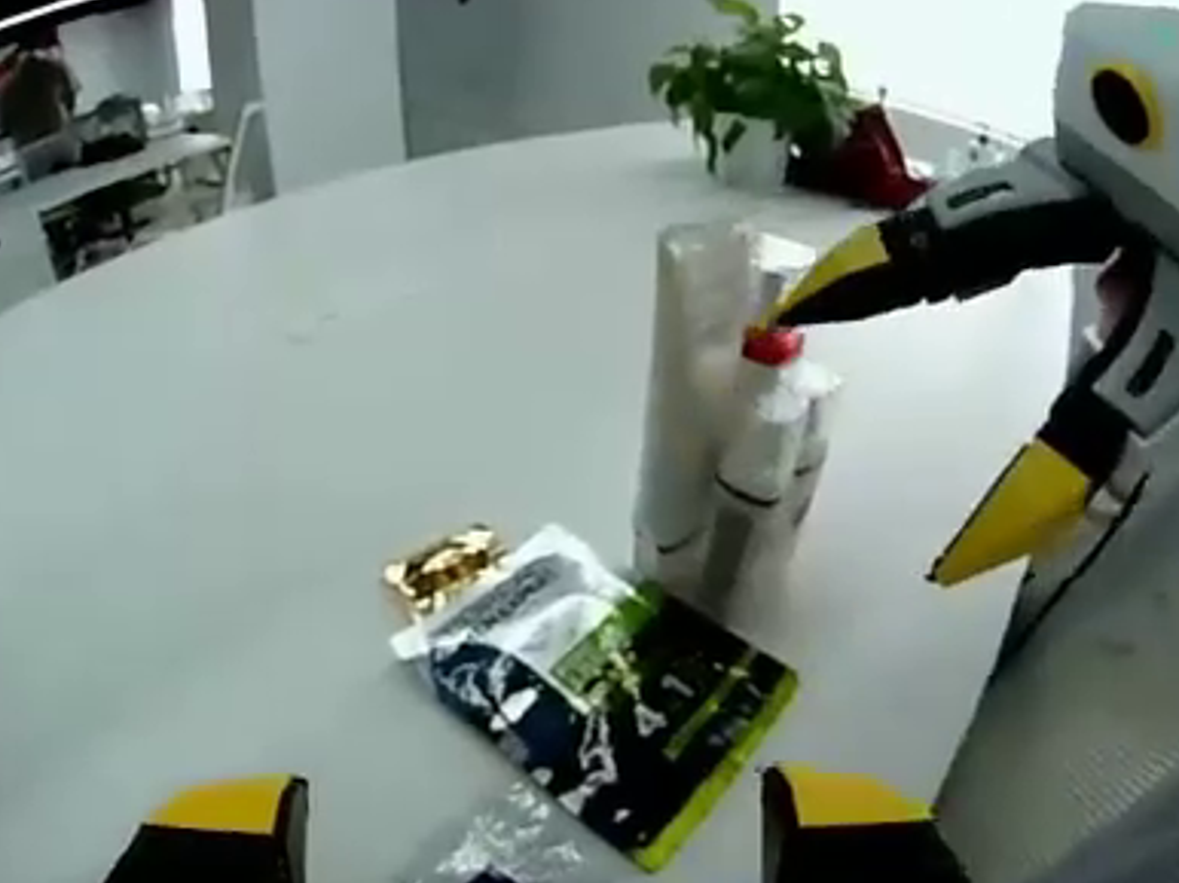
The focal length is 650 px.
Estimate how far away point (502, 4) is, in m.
2.655
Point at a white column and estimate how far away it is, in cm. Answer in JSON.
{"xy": [343, 68], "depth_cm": 242.5}
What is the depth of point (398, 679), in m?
0.288
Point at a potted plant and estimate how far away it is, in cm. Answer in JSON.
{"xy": [762, 96], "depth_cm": 88.7}
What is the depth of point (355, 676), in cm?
28.8
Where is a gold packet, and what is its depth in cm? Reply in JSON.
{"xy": [456, 557], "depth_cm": 34.5}
